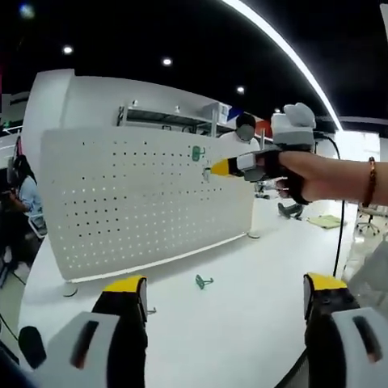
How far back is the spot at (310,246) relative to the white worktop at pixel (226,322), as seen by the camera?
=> Around 27.8cm, I think.
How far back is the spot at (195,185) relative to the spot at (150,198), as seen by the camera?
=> Around 7.5cm, I think.
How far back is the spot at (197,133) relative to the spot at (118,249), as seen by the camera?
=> Around 288.9cm, I think.
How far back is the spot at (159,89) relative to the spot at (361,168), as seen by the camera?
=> Around 257.4cm, I think.
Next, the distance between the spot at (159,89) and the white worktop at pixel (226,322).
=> About 335.4cm, straight-line.
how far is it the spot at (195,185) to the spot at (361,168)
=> Estimated: 42.4cm.
